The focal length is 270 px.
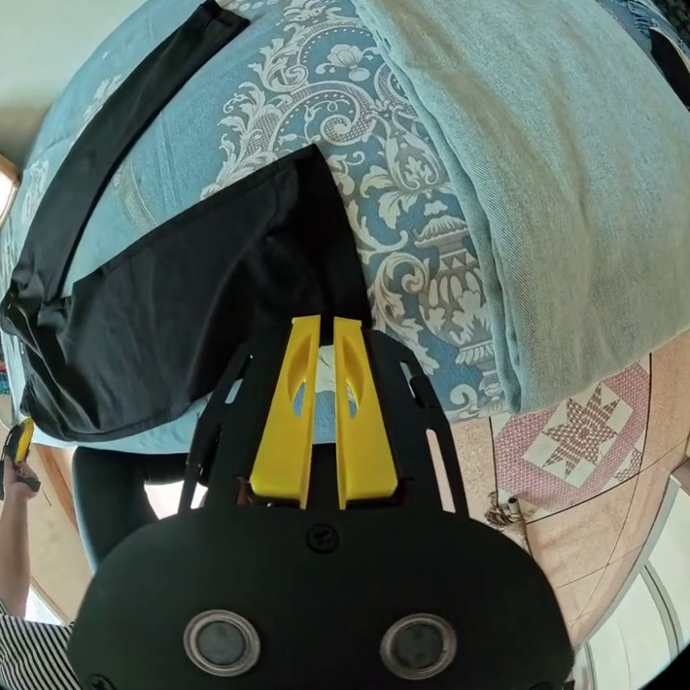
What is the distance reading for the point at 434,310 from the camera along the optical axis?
18.0cm

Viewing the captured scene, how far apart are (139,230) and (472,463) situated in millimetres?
932

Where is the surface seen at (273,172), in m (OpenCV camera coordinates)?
(-0.057, -0.140, 0.189)

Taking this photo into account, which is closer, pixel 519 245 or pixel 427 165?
pixel 519 245

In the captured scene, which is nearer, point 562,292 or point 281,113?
point 562,292

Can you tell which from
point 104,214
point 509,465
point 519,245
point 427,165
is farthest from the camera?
point 509,465

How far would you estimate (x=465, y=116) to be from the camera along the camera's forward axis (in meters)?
0.112

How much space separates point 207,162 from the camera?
0.204 m

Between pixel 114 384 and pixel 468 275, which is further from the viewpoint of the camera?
pixel 114 384

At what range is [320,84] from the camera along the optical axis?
17.0 centimetres

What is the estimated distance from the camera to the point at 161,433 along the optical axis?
258mm

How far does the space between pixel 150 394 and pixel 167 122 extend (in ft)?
1.050

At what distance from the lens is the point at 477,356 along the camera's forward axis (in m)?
0.176

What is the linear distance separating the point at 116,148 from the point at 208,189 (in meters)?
0.232

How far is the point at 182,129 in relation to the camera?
0.205 metres

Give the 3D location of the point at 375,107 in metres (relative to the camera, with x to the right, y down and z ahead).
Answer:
(0.028, -0.188, 0.165)

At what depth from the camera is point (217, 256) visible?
0.213 meters

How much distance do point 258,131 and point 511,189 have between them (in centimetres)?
21.3

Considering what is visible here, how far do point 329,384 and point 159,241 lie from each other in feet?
0.744

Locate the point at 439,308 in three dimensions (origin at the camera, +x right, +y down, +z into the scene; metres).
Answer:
(0.065, -0.024, 0.179)

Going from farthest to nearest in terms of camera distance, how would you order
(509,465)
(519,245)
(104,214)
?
(509,465) → (104,214) → (519,245)

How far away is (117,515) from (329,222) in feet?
1.900

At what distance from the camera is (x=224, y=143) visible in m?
0.197
